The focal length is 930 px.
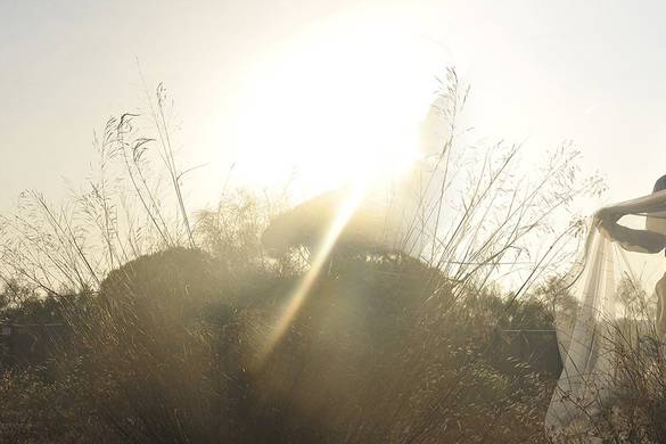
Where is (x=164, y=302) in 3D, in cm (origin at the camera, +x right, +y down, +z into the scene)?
(-61, 29, 343)

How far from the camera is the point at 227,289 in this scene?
3.44 meters

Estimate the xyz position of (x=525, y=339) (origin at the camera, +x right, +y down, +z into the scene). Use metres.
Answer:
(1.47, 0.90, 7.01)

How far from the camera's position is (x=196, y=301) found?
3.40 meters

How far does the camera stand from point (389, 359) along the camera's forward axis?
3.13 m

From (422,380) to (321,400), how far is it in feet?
1.18

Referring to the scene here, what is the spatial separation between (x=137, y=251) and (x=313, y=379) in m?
1.11

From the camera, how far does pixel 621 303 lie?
172 inches

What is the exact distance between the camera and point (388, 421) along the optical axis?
3105mm

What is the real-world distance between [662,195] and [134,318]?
2.56 meters

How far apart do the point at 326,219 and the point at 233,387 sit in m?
0.83

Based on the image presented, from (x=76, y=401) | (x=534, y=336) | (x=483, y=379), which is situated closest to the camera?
(x=76, y=401)

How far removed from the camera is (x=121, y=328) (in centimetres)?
341

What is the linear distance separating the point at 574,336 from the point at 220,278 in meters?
1.99

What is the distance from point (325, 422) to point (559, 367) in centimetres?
525

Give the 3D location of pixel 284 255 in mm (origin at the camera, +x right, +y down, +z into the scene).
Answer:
(-187, 131, 3619)

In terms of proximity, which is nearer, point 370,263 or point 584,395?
point 370,263

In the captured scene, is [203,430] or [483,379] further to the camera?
[483,379]

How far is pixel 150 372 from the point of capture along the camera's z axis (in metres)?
3.28

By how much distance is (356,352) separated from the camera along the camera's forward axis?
3.16 m

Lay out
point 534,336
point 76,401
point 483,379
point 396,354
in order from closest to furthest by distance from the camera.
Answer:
1. point 396,354
2. point 76,401
3. point 483,379
4. point 534,336

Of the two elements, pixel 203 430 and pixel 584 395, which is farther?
pixel 584 395

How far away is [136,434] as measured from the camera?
338 cm
